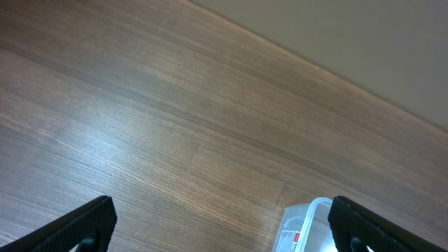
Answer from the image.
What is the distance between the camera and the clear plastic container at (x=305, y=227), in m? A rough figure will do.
0.28m
